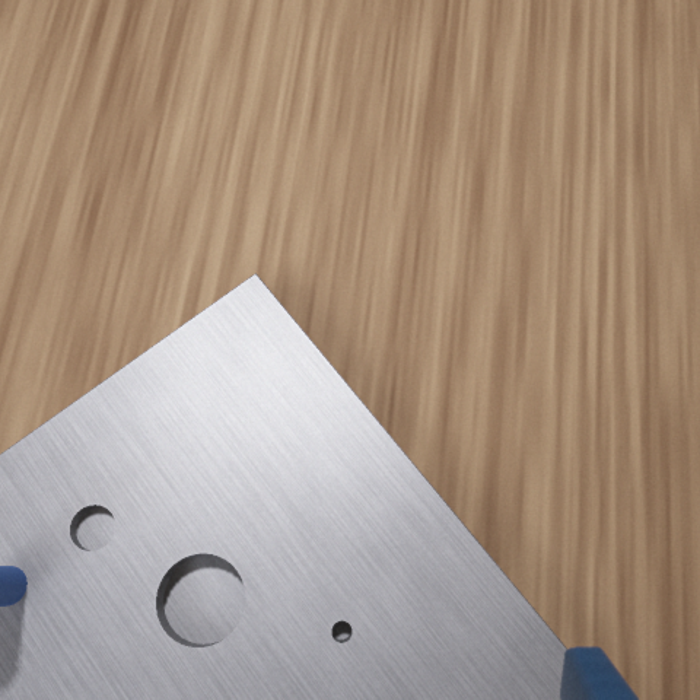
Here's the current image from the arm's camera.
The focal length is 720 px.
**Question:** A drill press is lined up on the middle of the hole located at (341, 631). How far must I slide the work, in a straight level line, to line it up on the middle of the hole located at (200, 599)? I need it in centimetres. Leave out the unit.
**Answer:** 4

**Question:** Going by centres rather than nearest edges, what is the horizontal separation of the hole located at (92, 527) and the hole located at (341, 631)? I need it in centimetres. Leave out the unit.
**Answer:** 7

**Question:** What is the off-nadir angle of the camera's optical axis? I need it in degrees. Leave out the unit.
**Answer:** 18

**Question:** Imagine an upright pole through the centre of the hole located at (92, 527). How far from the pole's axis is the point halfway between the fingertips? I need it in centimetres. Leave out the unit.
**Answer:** 6

